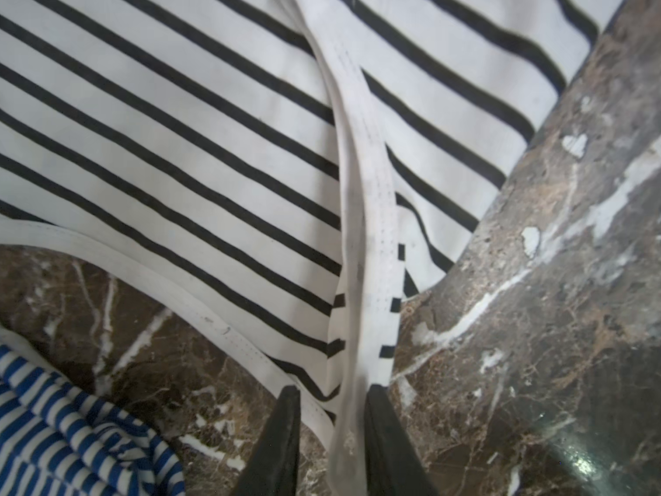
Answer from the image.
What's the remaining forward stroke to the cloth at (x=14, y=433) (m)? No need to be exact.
0.02 m.

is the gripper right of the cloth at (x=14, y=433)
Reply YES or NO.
YES.

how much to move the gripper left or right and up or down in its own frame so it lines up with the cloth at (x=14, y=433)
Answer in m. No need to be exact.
Left 0.15 m, then down 0.05 m.

